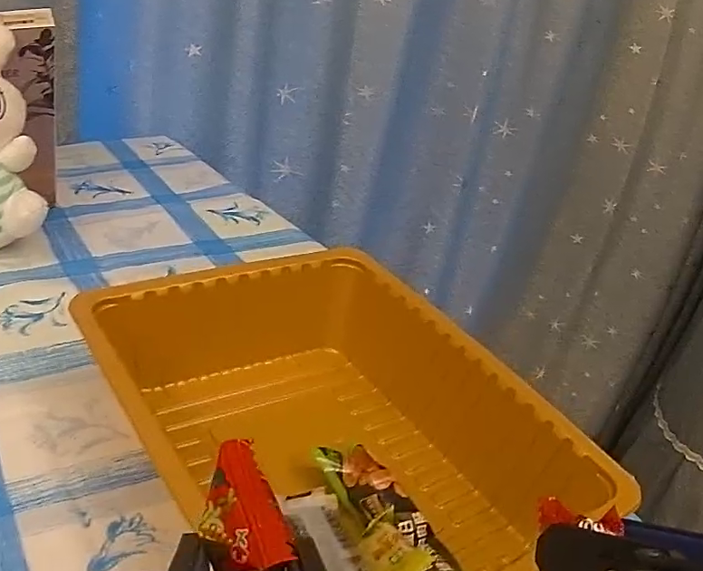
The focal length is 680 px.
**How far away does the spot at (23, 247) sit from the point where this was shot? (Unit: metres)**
0.532

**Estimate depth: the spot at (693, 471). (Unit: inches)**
45.2

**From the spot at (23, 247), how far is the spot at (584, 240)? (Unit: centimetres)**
99.3

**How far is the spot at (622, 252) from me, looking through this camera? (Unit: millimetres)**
1218

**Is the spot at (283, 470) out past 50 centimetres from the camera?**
no

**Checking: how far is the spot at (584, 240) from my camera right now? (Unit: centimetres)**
122.0

